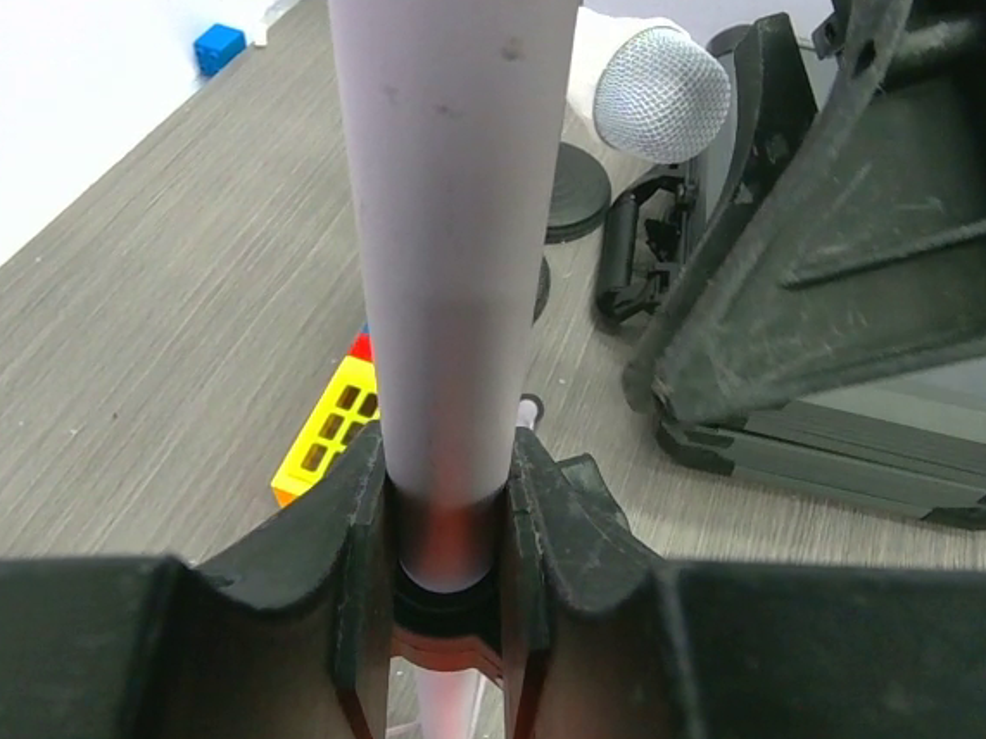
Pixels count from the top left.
- How far in front of the end effector tip, along its axis, is the white microphone at pixel <648, 95>? Round it.
- 15 centimetres
- What lateral offset separates the yellow block at pixel <342, 415> from the gripper's fingertips? Round it.
- Left by 6 centimetres
- Compute the lateral displacement of the white microphone at pixel <648, 95> from the center of the fingertips. Round it.
- Right by 7 centimetres
- How much reach is still needed along the approach axis to get level with the yellow block at pixel <342, 415>? Round it.
- 17 centimetres
